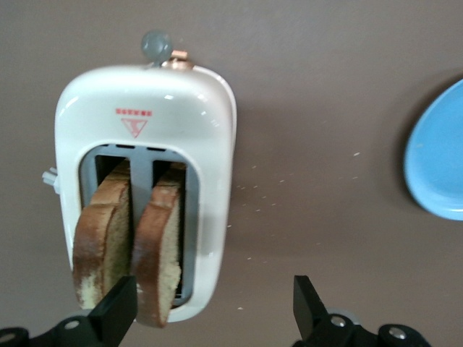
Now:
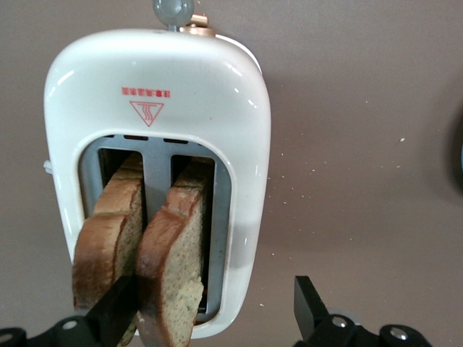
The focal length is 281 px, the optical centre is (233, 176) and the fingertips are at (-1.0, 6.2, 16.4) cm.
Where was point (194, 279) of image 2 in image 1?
[173, 263]
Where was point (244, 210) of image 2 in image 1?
[210, 204]
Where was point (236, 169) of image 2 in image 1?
[203, 171]
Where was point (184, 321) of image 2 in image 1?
[166, 297]
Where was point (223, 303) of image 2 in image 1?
[195, 287]
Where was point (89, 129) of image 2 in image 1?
[89, 140]
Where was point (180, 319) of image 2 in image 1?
[164, 294]
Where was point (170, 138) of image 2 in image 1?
[152, 147]
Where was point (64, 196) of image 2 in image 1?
[66, 193]
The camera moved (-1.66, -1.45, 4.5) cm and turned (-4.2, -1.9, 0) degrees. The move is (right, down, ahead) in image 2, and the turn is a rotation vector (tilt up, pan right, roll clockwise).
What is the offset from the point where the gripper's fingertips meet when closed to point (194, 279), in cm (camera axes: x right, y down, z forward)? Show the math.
Match in image 1: (173, 263)
Lens distortion: small
Without the rotation = (173, 263) rotated by (4.2, 1.9, 0) degrees = (184, 240)
Parallax in y = 240 − 279 = -39 px
Pixels from centre = 240 − 176 = 64 px
Depth = (focal length × move down − pixels from centre × move ahead) / parallax = (281 × (-1.45) − 64 × 4.5) / (-39) = (-407.45 − 288) / (-39) = -695.45 / (-39) = 17.8 cm
Right of the camera = (x − centre x) × depth / focal length = (194 − 233) × 17.8 / 281 = -2.5 cm
Down from the camera = (y − centre y) × depth / focal length = (279 − 176) × 17.8 / 281 = 6.5 cm
From the fingertips = (right, down, depth) − fingertips = (-2.5, 6.5, 17.8) − (-1.0, 6.2, 16.4) = (-1.5, 0.3, 1.4) cm
If I closed now, would that point be between the fingertips? maybe
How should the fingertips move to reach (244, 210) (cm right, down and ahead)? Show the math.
Match in image 1: (210, 204)
Lens distortion: small
Without the rotation = (210, 204) rotated by (4.2, 1.9, 0) degrees = (219, 183)
Parallax in y = 183 − 210 = -27 px
Pixels from centre = 183 − 176 = 7 px
Depth = (focal length × move down − pixels from centre × move ahead) / parallax = (281 × (-1.45) − 7 × 4.5) / (-27) = (-407.45 − 31.5) / (-27) = -438.95 / (-27) = 16.3 cm
Right of the camera = (x − centre x) × depth / focal length = (244 − 233) × 16.3 / 281 = 0.6 cm
Down from the camera = (y − centre y) × depth / focal length = (210 − 176) × 16.3 / 281 = 2.0 cm
From the fingertips = (right, down, depth) − fingertips = (0.6, 2.0, 16.3) − (-1.0, 6.2, 16.4) = (1.6, -4.2, -0.1) cm
If I closed now, would that point be between the fingertips? no
